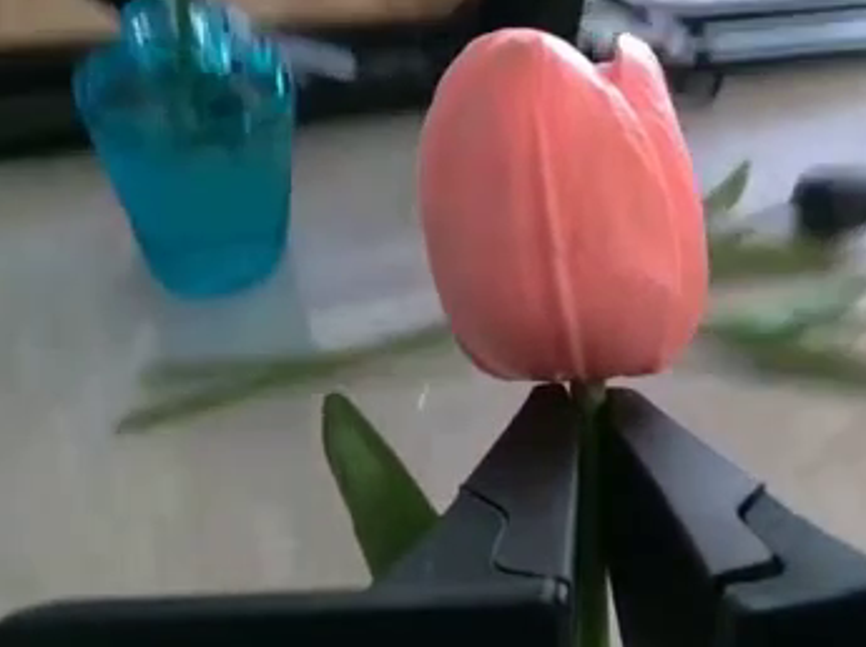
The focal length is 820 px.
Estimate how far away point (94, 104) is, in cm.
25.5
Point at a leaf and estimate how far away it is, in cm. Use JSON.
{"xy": [721, 199], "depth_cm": 38.1}
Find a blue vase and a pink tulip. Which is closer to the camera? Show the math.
Blue vase: at (187, 119), depth ≈ 26.1 cm
Pink tulip: at (558, 204), depth ≈ 9.8 cm
Compare the depths: 9.8 < 26.1
Closer: pink tulip
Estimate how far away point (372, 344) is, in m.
0.30
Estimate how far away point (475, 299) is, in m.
0.10
